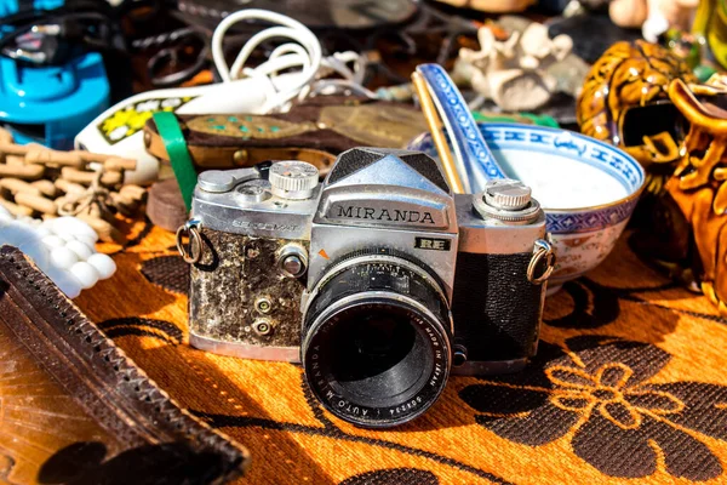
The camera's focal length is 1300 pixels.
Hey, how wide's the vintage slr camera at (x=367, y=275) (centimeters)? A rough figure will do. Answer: approx. 14 cm
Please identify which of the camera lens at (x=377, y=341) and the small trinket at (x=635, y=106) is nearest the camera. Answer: the camera lens
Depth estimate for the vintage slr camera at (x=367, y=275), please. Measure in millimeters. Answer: approx. 509 mm
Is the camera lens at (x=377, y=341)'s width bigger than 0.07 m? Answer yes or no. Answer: no
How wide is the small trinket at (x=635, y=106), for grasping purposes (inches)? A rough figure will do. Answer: approx. 3 in
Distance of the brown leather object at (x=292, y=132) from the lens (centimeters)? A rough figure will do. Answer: approx. 65 cm
